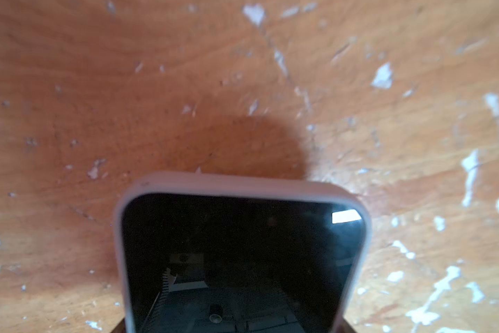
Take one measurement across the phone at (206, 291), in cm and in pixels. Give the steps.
Actual size ≈ 7.3 cm
Opposite edges: (123, 291), (350, 291)
Size in pixels = 350 - 123 = 227 px
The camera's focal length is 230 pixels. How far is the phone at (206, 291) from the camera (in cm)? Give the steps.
Depth = focal length * actual size / size in pixels = 230 * 7.3 / 227 = 7.4 cm
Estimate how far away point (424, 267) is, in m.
0.110
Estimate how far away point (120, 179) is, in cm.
8.5
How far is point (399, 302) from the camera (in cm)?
11.8
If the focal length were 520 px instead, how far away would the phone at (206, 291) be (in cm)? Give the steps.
Depth = focal length * actual size / size in pixels = 520 * 7.3 / 227 = 16.7 cm
